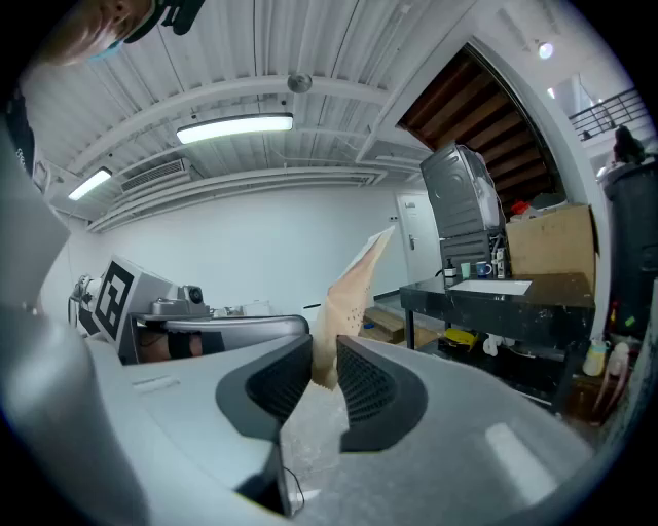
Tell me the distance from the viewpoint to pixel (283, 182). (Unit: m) ~2.319 m
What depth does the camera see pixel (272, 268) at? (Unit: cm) ~232.4 cm
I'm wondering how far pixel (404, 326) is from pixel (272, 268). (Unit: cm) ~200.4 cm
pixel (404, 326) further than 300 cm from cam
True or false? False
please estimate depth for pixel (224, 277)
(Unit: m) ~2.157 m
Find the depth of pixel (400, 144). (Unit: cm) ~180.6 cm
